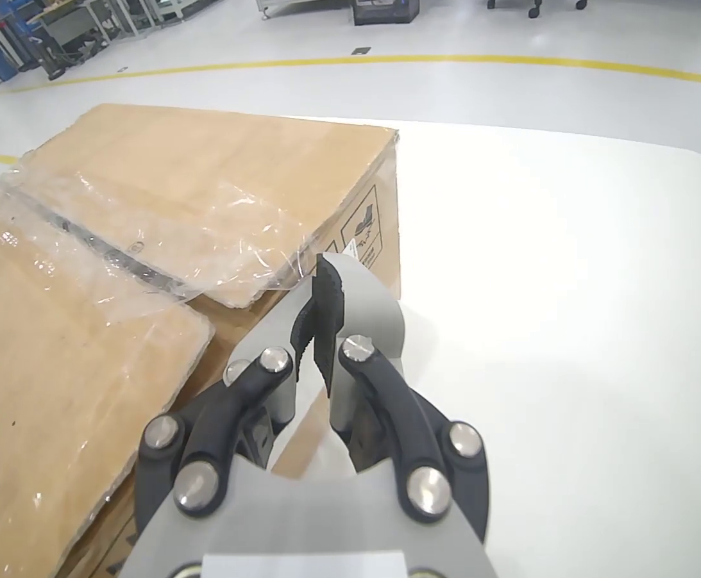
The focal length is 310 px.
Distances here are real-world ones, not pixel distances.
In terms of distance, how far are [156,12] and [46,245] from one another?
17.035 feet

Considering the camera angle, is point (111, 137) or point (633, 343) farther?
point (633, 343)

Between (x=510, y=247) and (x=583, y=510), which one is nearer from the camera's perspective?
(x=583, y=510)

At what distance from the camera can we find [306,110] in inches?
66.74

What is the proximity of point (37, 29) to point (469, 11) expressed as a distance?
16.445ft

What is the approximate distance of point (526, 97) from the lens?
1467 millimetres

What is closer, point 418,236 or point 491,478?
point 491,478

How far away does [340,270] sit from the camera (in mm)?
111

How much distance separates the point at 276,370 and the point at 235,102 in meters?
2.319

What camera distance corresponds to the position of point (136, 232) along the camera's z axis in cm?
13.5

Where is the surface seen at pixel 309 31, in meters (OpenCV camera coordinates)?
(-0.340, -2.130, 2.368)

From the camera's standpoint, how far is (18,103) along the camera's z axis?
112.82 inches

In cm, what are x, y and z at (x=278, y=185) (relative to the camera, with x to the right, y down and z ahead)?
(-3.6, -5.1, 14.6)

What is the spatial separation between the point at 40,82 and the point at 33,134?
72.50 inches

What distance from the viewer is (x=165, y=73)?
2.426 m

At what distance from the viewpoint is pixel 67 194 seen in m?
0.163

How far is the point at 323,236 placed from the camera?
134 mm

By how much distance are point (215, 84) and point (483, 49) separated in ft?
6.038

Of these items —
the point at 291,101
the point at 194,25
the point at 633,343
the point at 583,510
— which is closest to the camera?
the point at 583,510

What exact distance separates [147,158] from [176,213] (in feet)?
0.220

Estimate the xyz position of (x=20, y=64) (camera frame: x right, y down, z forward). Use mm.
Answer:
(-4645, -3188, 3405)

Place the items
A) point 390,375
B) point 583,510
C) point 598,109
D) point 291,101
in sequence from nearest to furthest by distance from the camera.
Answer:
point 390,375 < point 583,510 < point 598,109 < point 291,101

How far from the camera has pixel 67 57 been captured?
10.435 feet
